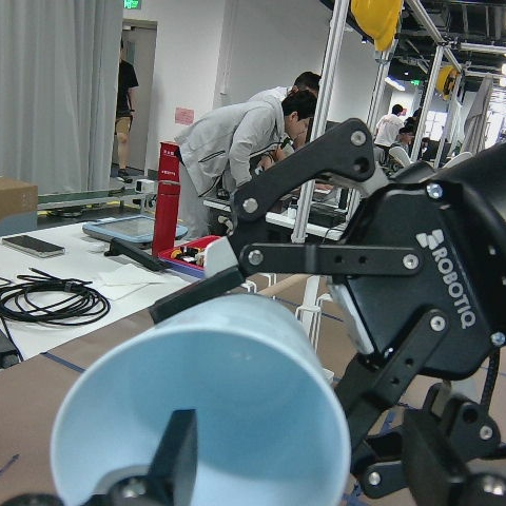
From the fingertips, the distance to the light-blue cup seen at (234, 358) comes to 5.3 cm.
